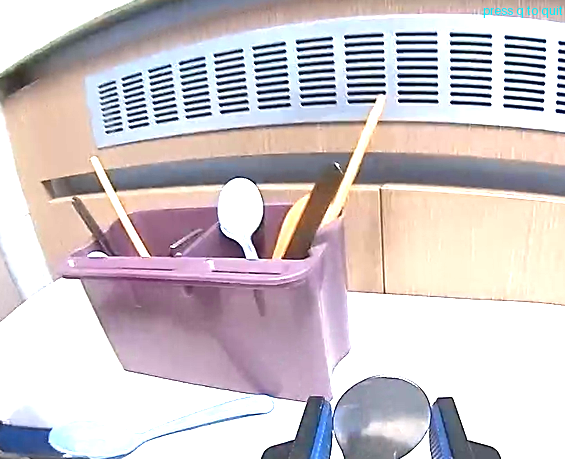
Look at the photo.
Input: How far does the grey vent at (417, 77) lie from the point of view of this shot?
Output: Roughly 27.8 cm
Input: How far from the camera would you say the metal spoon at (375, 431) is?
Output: Roughly 10.9 cm
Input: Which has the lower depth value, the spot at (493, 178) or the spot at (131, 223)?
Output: The spot at (493, 178)
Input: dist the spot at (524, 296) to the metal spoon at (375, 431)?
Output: Roughly 26.1 cm
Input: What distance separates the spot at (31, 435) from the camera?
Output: Roughly 22.3 cm
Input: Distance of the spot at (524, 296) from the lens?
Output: Roughly 30.5 cm
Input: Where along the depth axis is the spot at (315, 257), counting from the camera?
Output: Roughly 21.0 cm
